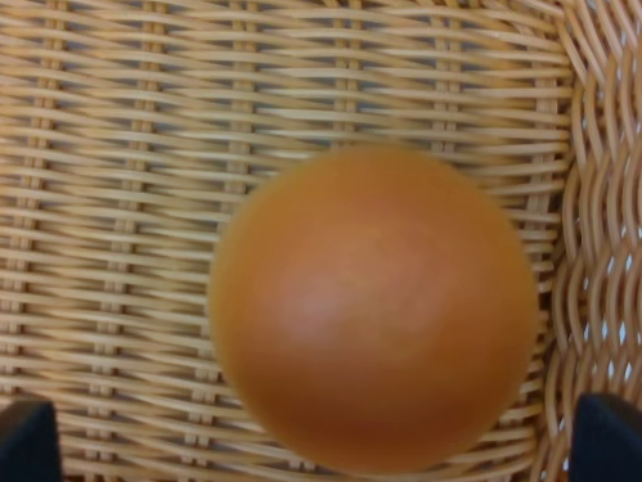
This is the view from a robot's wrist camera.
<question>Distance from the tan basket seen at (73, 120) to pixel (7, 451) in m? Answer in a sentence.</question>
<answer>As the crow flies, pixel (7, 451) to the tan basket seen at (73, 120) is 0.114 m.</answer>
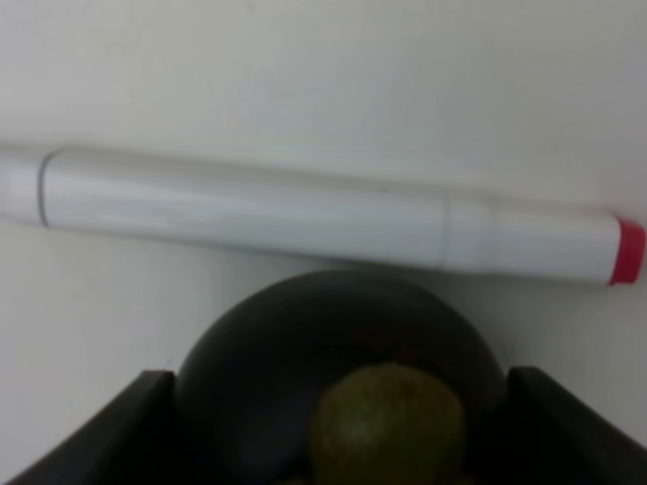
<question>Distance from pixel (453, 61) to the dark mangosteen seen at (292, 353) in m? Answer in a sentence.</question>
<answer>As the crow flies, the dark mangosteen seen at (292, 353) to pixel (453, 61) is 0.067 m.</answer>
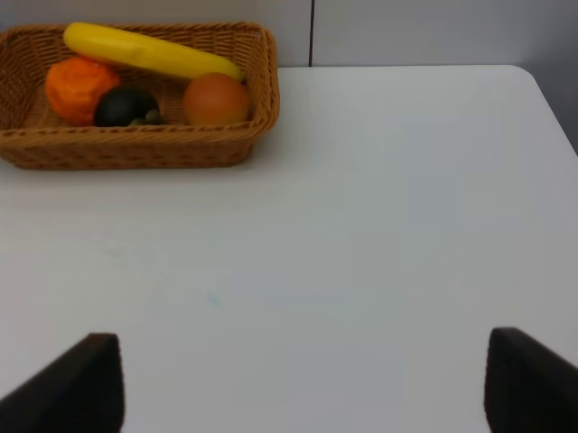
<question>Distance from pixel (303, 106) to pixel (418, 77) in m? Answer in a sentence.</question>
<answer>As the crow flies, pixel (418, 77) to pixel (303, 106) is 0.151 m.</answer>
